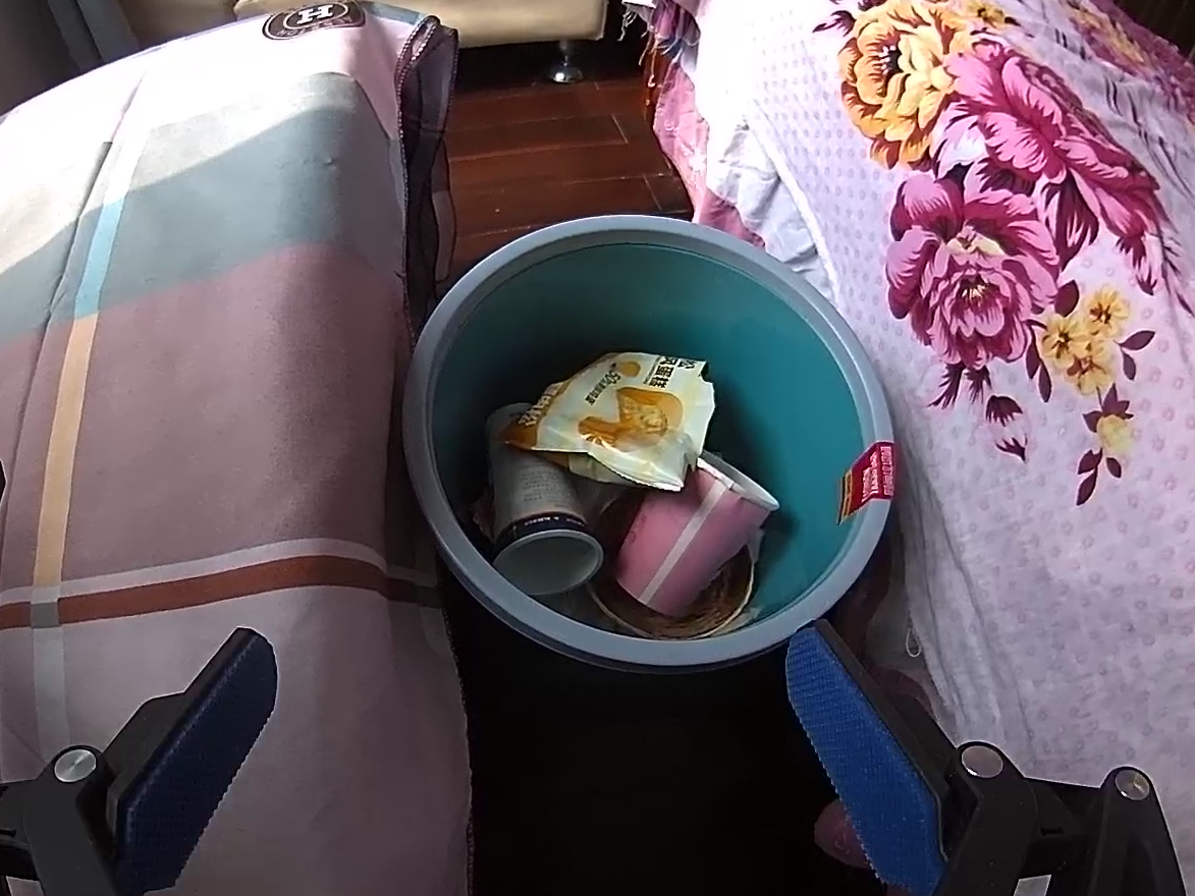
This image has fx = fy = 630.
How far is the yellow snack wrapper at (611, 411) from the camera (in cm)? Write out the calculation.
True size ≈ 9.5 cm
Opposite edges: (539, 399), (706, 429)
Size in the image = √((706 − 539)² + (429 − 399)²) = 170 px
Distance = focal length × true size ÷ size in the image = 630 × 9.5 ÷ 170 = 35.2 cm
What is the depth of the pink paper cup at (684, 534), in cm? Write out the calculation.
True size ≈ 5.8 cm
Opposite edges: (641, 503), (725, 564)
Size in the image = √((725 − 641)² + (564 − 503)²) = 104 px
Distance = focal length × true size ÷ size in the image = 630 × 5.8 ÷ 104 = 35.1 cm
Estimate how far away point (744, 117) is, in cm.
45.7
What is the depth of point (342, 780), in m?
0.168
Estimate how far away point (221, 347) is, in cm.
22.8
